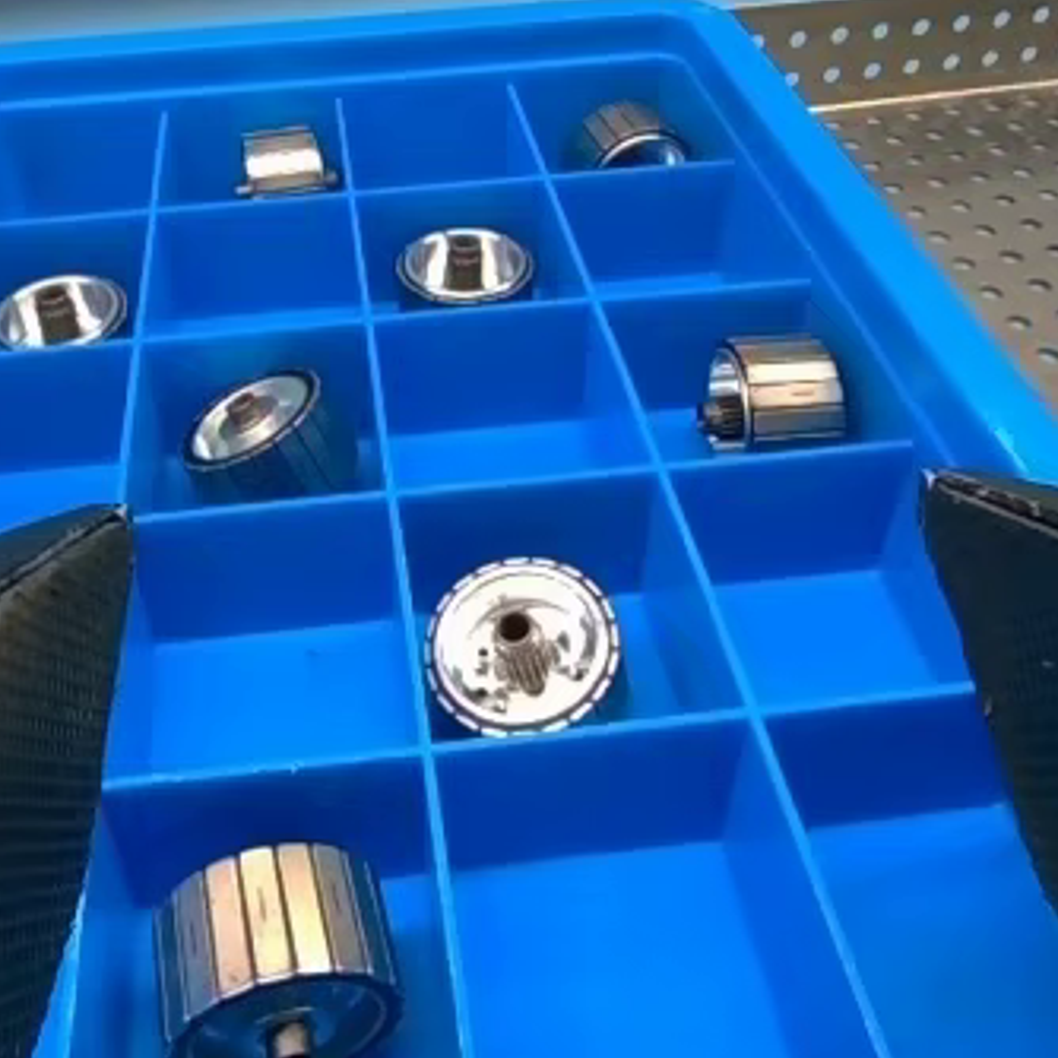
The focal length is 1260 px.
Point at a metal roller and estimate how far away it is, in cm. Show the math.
Position in the image: (274, 939)
Opposite edges: (158, 985), (389, 946)
Apparent size = sqrt((389 - 158)**2 + (985 - 946)**2) = 234 px
Actual size ~ 3.2 cm
Depth = focal length * actual size / apparent size = 1260 * 3.2 / 234 = 17.2 cm
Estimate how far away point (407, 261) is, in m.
0.309
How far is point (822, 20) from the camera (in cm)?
41.0
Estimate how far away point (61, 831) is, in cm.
8.5
